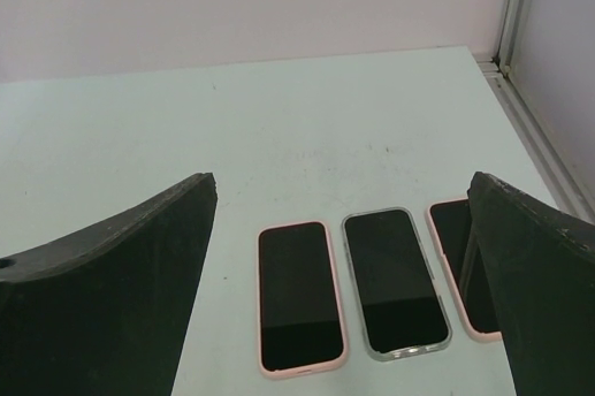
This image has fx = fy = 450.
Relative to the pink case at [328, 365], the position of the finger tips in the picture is higher.
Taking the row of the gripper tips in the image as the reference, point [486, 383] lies below it.
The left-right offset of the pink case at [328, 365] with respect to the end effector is 12mm left.
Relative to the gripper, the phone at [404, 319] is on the right.
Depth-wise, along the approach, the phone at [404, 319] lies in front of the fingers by 39mm.
